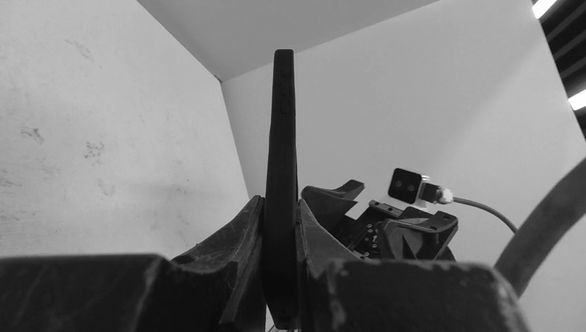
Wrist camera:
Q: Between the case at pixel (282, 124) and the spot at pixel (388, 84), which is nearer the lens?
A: the case at pixel (282, 124)
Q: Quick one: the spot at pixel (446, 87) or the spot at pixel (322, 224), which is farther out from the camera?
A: the spot at pixel (446, 87)
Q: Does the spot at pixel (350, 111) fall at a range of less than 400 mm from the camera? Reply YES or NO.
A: NO
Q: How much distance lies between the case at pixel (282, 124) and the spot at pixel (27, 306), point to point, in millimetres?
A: 114 mm
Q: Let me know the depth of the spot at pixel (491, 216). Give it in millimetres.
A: 795 mm
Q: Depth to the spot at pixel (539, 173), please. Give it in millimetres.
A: 786 mm
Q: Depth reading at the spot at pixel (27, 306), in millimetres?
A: 31 mm
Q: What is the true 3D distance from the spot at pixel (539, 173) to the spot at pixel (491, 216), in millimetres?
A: 169 mm
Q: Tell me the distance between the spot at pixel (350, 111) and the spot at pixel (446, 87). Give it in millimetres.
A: 283 mm
